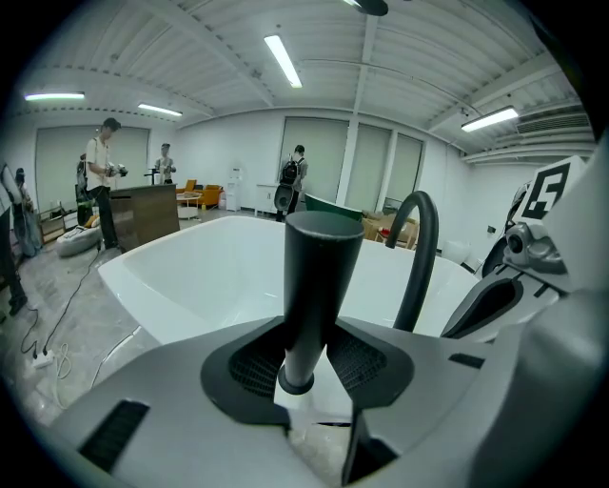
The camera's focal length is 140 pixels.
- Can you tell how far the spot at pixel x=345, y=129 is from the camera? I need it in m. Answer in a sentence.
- It's 2.76 m away.
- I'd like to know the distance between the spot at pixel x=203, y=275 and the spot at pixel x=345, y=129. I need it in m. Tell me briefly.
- 3.90 m
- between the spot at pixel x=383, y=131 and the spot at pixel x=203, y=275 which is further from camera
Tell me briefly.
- the spot at pixel x=383, y=131
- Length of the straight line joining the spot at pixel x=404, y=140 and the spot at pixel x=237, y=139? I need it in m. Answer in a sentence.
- My estimate is 4.26 m.
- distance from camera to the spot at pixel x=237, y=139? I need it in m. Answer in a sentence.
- It's roughly 3.17 m from the lens.
